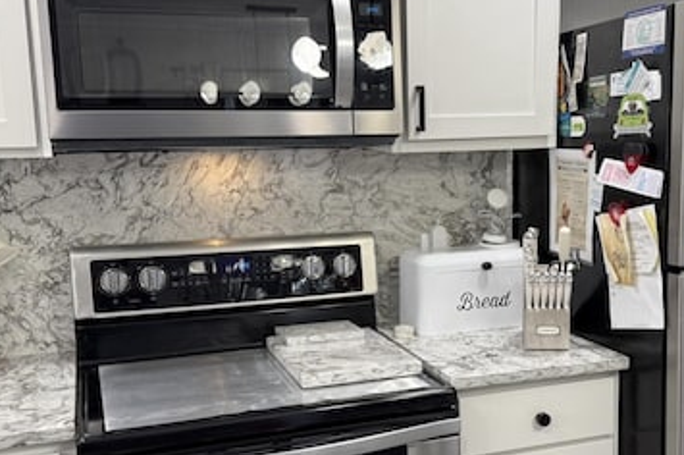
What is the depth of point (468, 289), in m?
2.40
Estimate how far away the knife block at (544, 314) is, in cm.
222.9
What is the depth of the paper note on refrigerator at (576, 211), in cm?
233.0
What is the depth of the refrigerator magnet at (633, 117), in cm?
206.6
